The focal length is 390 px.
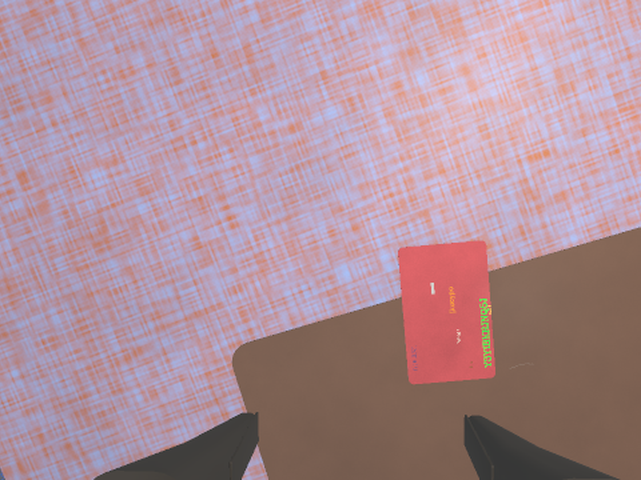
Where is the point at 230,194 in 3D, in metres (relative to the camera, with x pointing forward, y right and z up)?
(0.244, -0.055, 0.028)

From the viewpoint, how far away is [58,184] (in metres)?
0.254

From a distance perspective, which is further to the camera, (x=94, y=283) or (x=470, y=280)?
(x=94, y=283)

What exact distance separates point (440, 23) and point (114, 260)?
246 mm

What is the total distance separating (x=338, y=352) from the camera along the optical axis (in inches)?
9.53

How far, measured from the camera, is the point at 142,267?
252 mm

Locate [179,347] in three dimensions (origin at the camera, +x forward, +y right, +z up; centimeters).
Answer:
(25.2, -8.7, -6.8)

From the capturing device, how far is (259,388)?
0.248 meters

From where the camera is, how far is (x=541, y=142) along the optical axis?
0.225 meters

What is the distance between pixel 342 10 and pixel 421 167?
105 millimetres

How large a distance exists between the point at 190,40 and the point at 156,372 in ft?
0.675

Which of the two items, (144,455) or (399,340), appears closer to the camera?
(399,340)

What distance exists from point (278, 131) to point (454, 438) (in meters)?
0.220

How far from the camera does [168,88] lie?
244 mm

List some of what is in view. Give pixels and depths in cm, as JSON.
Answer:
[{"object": "card", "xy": [446, 312], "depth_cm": 23.3}]

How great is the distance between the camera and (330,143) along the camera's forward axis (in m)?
0.237

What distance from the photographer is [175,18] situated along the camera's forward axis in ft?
0.792
